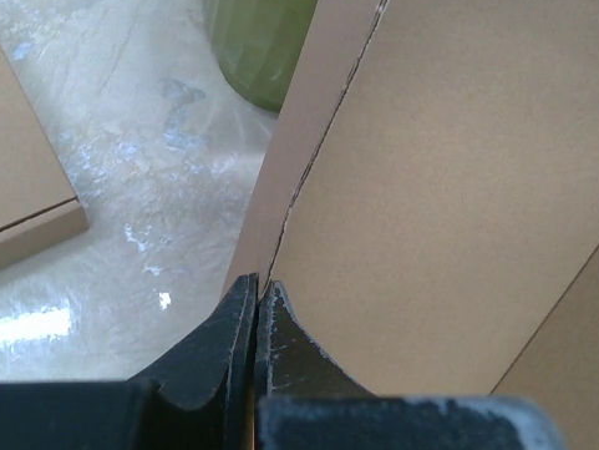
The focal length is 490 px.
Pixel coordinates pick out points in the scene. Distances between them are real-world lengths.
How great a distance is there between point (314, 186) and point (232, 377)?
0.123m

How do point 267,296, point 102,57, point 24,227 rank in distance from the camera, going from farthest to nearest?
point 102,57, point 24,227, point 267,296

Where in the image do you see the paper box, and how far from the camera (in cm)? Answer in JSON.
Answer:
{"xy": [478, 178], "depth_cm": 21.5}

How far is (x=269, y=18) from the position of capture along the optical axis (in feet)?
0.866

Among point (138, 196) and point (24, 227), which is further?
point (138, 196)

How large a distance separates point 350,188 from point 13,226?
174 mm

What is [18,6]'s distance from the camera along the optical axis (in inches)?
13.01

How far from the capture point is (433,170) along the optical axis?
20.7cm

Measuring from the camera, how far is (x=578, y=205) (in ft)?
0.766

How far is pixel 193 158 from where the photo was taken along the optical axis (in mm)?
346

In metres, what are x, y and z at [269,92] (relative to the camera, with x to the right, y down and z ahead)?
(-0.021, -0.093, 0.338)

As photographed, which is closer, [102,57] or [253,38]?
[253,38]

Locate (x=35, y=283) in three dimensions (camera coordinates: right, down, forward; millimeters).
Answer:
(-162, 36, 294)

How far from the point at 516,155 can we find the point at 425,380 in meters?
0.126

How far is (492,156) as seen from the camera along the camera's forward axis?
0.211 meters

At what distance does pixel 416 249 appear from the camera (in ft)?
0.733

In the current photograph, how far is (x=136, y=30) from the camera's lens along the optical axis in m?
0.355

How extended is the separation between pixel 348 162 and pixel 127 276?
18.5 cm
